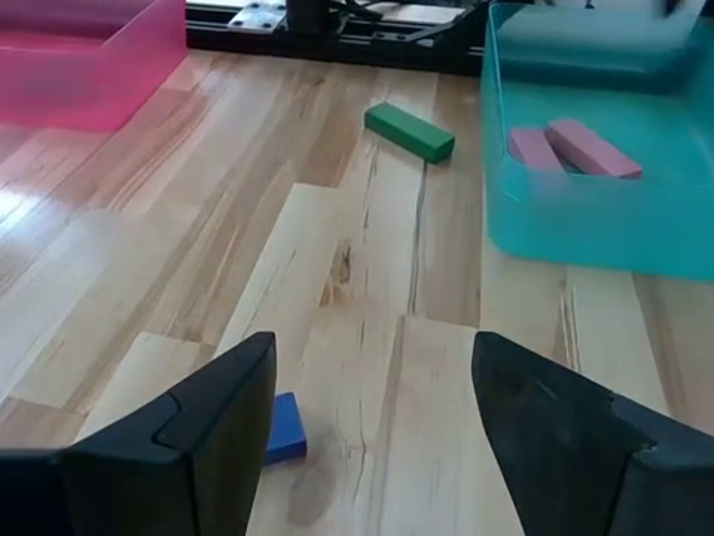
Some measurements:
Q: What depth does the camera see the blue-purple block at (284, 429) at? (Unit: cm)
A: 20.5
Q: Now find how far the blue-purple block at (284, 429) is from pixel (33, 347). (Unit: cm)
A: 14.6
Q: From the camera, how far is pixel (326, 292)? (Unit: cm)
A: 27.8
Q: How far is pixel (63, 113) from where the picture was taken? (Unit: cm)
A: 37.8
Q: Please tell me whether pixel (33, 347) or pixel (323, 51) is farther from the camera.
A: pixel (323, 51)
